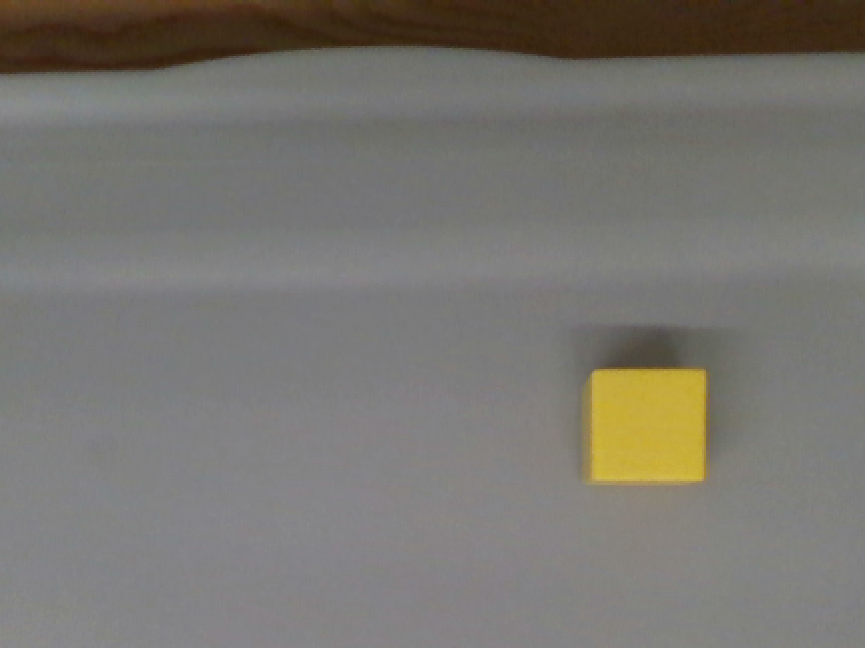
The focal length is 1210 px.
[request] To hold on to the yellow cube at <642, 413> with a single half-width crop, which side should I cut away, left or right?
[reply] left
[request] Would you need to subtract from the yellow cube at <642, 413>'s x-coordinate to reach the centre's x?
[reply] yes
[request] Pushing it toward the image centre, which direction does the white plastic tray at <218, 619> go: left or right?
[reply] right
